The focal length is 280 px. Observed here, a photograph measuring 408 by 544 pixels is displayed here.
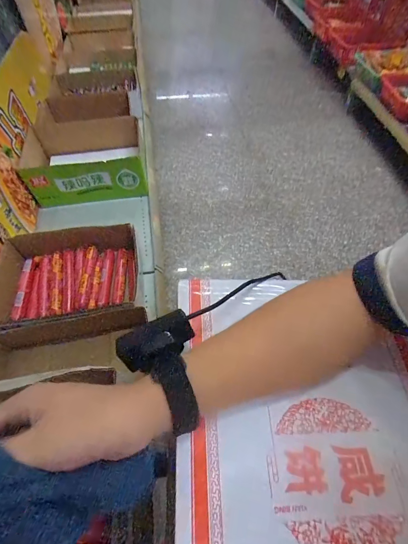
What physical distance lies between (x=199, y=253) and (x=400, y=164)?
0.971 m

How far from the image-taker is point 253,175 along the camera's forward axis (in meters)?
1.264

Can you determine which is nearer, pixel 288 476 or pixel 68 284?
pixel 288 476

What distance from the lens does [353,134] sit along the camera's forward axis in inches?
52.30

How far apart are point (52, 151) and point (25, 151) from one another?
84mm

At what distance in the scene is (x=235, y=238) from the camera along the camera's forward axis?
1.079 m

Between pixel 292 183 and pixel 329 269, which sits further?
pixel 292 183

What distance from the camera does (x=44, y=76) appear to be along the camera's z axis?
1152 mm

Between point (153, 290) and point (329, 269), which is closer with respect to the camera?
point (153, 290)

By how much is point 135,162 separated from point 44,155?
1.265 ft

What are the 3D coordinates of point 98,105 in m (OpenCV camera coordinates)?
(-0.461, -0.729, 1.240)

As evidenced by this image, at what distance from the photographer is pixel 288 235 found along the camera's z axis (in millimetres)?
1090

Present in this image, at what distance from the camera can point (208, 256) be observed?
103.5 cm

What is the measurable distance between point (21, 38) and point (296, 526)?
1484 millimetres

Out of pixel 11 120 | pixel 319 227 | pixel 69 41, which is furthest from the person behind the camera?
pixel 69 41

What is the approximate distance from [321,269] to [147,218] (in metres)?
0.627

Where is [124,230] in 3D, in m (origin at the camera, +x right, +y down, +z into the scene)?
(-0.217, -0.114, 0.772)

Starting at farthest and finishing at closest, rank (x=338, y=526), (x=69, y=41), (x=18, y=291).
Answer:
(x=69, y=41)
(x=18, y=291)
(x=338, y=526)

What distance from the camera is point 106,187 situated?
929 millimetres

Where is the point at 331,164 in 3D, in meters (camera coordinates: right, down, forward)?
(0.573, -0.486, 1.275)

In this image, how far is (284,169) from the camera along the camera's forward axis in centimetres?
128.1

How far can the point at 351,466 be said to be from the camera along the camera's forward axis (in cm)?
26.4

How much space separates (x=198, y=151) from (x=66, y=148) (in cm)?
60.8
